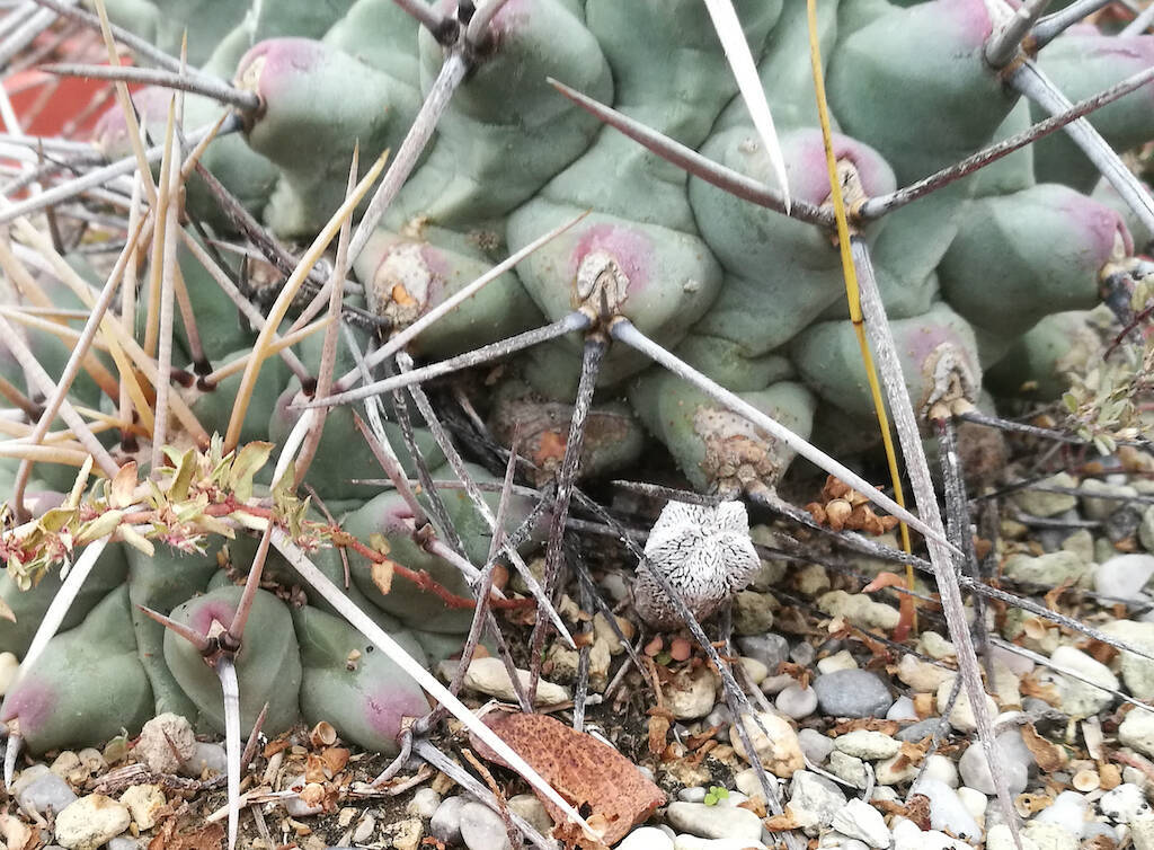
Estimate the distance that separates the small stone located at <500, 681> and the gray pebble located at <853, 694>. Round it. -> 0.06 metres
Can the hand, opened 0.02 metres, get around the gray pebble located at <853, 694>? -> yes
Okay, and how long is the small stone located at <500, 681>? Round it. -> 0.02 metres
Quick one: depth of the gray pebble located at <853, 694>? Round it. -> 0.24 metres
